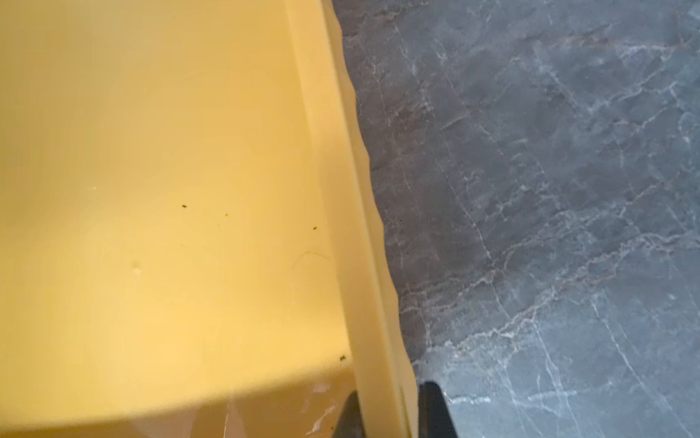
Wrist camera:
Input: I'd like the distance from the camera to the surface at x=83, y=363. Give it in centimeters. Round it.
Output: About 20 centimeters from the camera.
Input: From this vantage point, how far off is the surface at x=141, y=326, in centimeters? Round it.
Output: 19 centimeters.
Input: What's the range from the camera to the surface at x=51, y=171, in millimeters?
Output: Approximately 205 millimeters.
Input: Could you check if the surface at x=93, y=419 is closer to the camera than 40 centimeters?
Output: Yes
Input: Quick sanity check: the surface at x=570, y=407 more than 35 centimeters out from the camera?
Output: No
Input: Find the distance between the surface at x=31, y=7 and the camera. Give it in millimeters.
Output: It's about 210 millimeters away.
